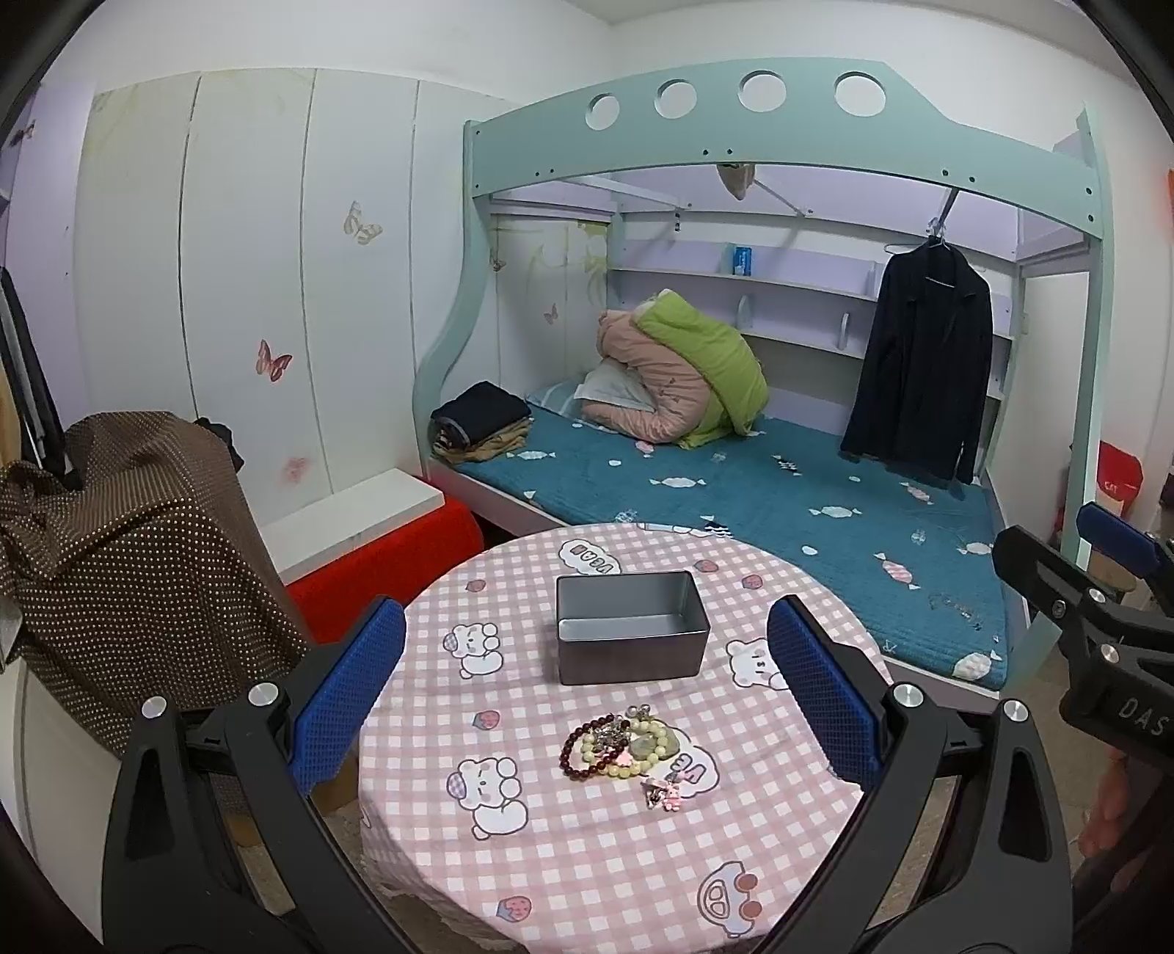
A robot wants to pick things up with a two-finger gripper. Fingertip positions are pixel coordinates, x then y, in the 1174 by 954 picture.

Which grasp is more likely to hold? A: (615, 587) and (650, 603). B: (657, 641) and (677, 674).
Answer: B

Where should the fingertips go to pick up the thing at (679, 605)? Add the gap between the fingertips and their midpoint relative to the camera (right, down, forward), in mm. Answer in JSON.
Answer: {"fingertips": [[674, 627], [721, 630]], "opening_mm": 48, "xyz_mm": [112, 159, 427]}

